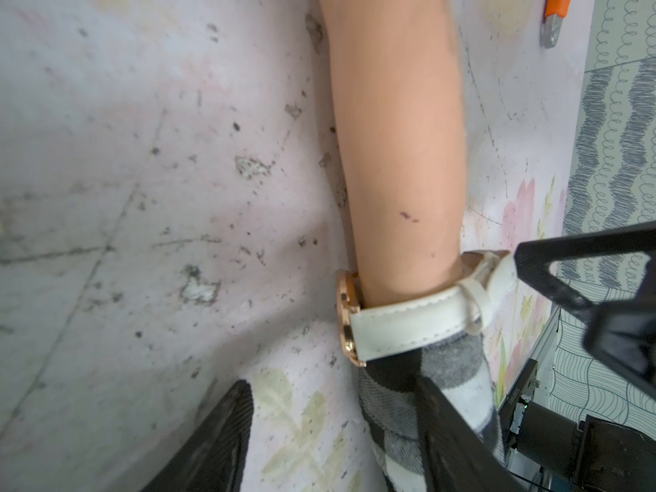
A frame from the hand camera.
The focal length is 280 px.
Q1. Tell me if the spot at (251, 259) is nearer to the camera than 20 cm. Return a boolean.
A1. True

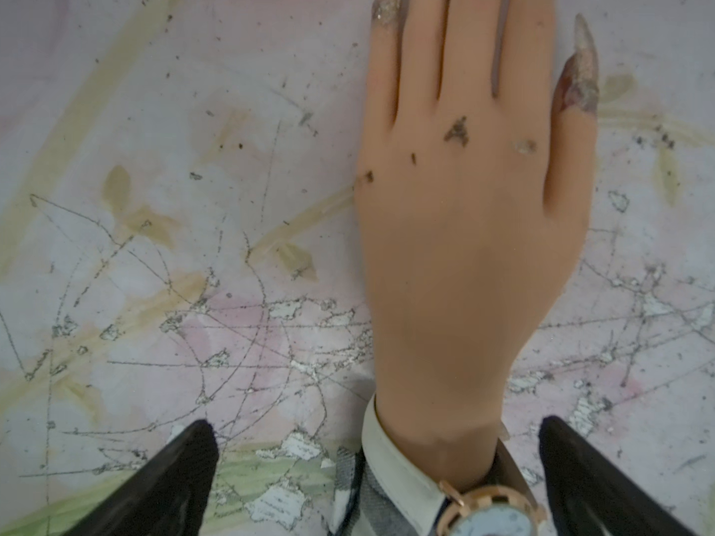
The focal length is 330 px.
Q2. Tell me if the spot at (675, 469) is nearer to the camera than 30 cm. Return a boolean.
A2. True

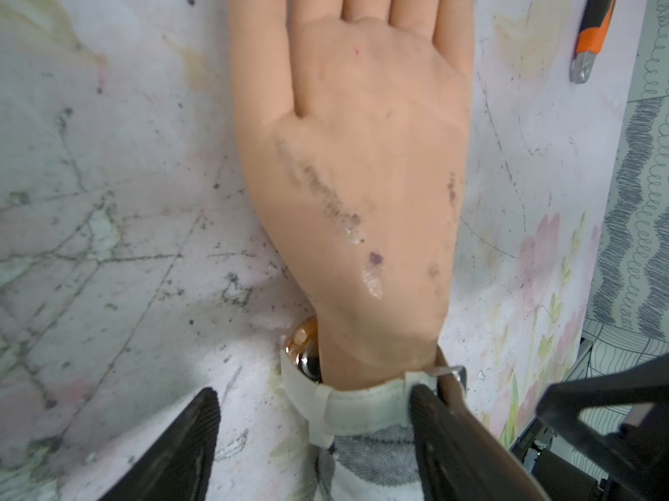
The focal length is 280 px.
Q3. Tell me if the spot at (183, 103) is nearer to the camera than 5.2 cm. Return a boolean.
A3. False

